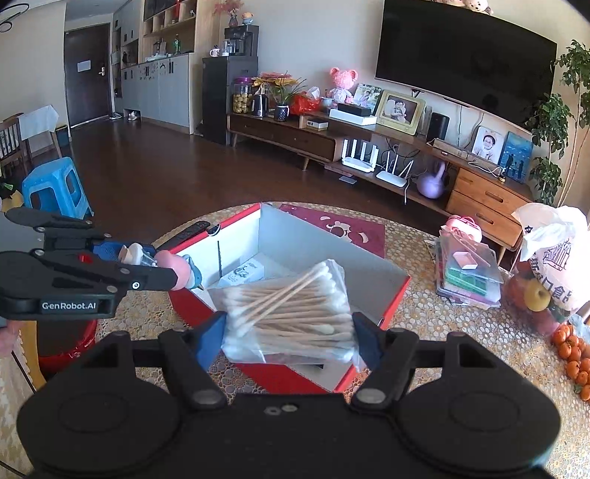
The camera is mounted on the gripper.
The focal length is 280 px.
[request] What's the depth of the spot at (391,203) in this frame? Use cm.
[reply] 184.1cm
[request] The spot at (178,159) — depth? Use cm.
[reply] 231.8cm
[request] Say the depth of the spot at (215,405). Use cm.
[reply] 5.1cm
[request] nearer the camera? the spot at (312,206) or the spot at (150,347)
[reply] the spot at (150,347)
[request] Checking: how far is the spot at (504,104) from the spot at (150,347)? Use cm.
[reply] 195.0cm
